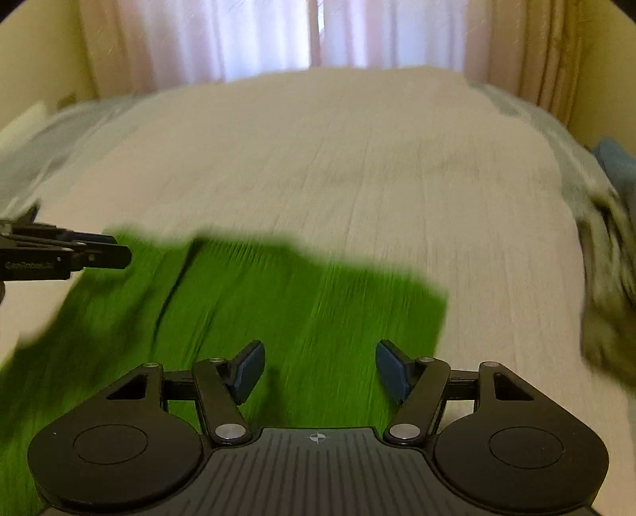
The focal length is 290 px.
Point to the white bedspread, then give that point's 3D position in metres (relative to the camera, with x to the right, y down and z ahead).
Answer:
(357, 158), at (0.051, -0.132, 0.315)

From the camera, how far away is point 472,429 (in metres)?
0.05

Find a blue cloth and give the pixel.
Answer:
(615,162)

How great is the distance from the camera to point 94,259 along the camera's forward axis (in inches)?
5.85

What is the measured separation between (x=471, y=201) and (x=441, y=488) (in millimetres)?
264

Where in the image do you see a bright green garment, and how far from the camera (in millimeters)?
(278, 301), 191 millimeters

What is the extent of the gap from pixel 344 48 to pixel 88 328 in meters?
1.21

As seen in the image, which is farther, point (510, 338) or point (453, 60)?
point (453, 60)

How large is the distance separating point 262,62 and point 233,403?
1368 mm

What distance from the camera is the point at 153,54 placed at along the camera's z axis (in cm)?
105.6

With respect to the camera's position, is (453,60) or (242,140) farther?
(453,60)

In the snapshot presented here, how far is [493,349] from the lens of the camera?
0.16 m

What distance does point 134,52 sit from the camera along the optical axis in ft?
3.42

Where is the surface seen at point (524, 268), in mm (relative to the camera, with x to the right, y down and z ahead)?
(170, -5, 193)

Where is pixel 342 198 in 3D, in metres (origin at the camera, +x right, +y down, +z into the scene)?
(0.028, -0.071, 0.269)

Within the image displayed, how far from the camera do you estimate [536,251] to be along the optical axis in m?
0.20

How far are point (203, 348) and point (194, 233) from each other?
12.3cm

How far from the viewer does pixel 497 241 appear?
21.2 cm

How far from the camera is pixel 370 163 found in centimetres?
30.5

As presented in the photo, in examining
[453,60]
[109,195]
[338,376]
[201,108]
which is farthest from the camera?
[453,60]
